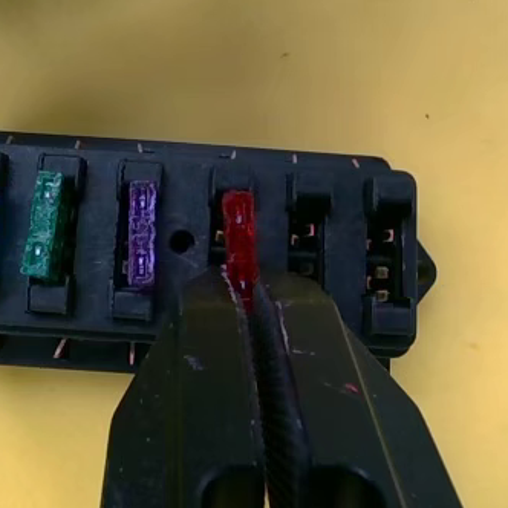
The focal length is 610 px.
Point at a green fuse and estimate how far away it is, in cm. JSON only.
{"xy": [49, 208], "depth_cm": 10.9}
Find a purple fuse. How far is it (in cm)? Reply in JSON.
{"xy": [141, 270], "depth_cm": 10.8}
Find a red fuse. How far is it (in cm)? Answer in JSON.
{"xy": [239, 201], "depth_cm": 11.1}
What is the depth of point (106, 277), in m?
0.112
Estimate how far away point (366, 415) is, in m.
0.063
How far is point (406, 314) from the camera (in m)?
0.112
